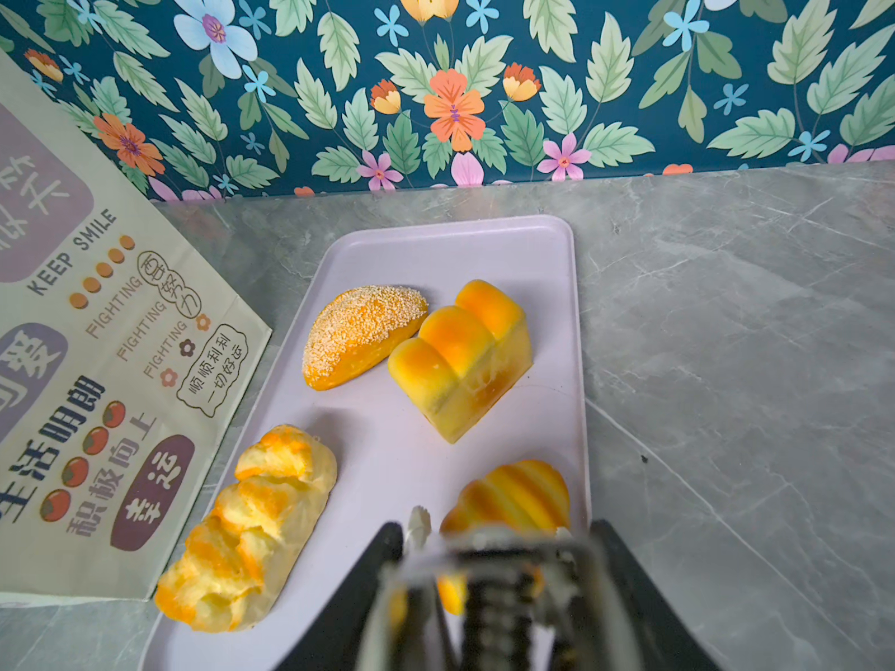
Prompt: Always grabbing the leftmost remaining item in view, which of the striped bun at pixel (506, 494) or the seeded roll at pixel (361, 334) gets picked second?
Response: the striped bun

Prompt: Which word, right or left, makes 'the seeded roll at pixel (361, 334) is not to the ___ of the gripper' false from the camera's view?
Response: left

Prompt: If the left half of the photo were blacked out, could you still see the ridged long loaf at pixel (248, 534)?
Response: no

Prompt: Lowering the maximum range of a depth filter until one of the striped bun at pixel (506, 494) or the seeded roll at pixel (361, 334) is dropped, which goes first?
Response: the seeded roll

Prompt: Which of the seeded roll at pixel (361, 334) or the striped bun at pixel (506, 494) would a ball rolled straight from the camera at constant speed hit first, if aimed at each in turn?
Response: the striped bun

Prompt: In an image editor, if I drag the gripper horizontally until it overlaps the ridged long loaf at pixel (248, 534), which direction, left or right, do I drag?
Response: left

